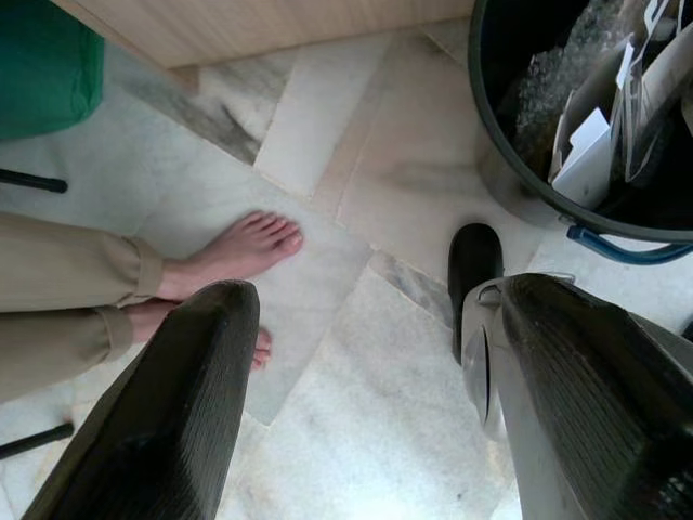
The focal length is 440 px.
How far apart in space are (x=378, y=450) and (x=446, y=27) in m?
0.609

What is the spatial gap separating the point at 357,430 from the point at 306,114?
1.551ft

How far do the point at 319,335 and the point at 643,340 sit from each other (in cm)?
60.6

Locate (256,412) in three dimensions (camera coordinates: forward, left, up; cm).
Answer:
(68.5, 15.2, -24.1)

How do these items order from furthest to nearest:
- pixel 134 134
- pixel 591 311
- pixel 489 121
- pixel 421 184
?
pixel 134 134, pixel 421 184, pixel 489 121, pixel 591 311

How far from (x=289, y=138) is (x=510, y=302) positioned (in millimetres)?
599

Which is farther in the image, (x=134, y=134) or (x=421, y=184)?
(x=134, y=134)

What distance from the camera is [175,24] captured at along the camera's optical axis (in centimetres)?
49.1

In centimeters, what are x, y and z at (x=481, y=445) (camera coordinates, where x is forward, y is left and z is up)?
(60.0, -17.7, -25.8)

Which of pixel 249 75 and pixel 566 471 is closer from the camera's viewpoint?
pixel 566 471

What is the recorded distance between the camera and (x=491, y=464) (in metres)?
0.595

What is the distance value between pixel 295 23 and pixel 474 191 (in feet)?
1.050

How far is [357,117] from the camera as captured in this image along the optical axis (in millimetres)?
632

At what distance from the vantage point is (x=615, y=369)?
0.061 m

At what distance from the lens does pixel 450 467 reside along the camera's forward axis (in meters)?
0.608

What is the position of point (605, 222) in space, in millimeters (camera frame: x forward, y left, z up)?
(311, -181, 26)

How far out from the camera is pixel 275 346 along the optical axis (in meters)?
0.678

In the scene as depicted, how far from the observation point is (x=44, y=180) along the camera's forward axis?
79.9cm

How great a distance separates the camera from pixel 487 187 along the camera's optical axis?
0.598m

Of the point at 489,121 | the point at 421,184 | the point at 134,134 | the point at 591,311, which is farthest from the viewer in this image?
the point at 134,134

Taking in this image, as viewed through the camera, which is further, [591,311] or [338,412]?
[338,412]

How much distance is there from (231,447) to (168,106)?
29.95 inches

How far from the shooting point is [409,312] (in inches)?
24.74
